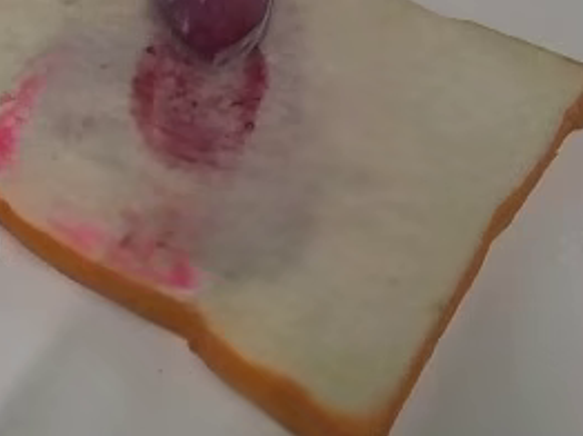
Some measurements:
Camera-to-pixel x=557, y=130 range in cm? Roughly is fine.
19 cm
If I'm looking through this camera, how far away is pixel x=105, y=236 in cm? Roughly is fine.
16 cm
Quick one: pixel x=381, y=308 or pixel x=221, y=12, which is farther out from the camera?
pixel x=221, y=12
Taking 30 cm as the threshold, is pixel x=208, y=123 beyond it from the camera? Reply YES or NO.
NO
